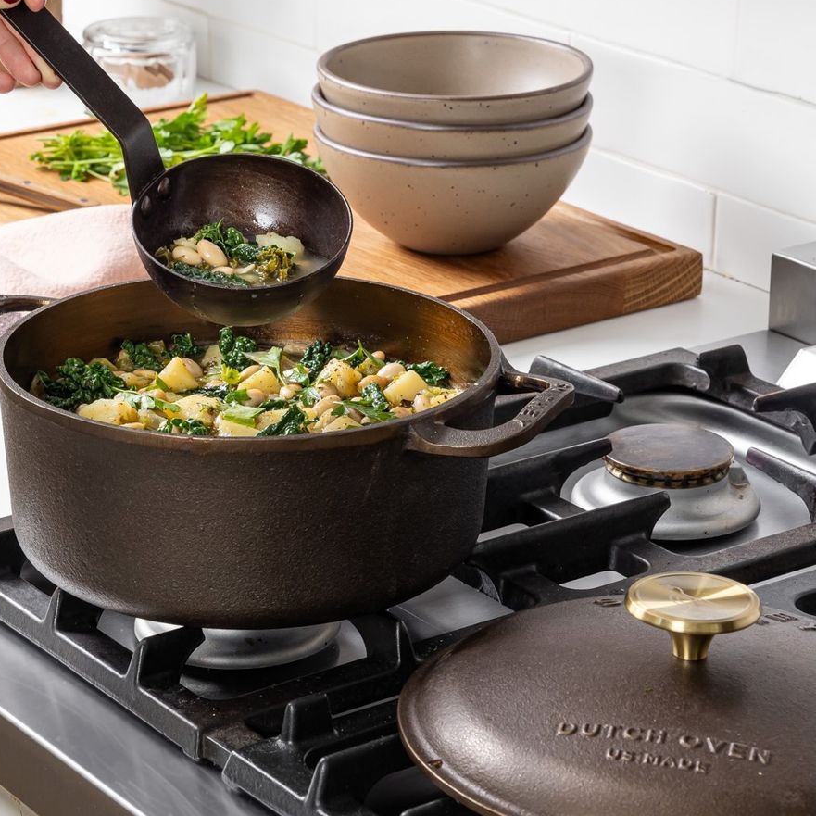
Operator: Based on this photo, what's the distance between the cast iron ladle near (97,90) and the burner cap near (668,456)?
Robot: 0.33 m.
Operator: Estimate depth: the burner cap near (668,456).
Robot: 1.31 m.
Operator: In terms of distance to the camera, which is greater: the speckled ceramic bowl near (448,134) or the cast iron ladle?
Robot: The speckled ceramic bowl.
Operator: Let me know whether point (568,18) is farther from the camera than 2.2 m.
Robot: Nope.
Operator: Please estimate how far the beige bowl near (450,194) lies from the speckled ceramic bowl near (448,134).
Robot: 0.04 m.
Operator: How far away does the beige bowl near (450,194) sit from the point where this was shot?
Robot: 1.58 m.
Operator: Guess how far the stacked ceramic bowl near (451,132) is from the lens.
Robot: 1.56 m.
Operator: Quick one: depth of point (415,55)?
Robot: 1.69 m.
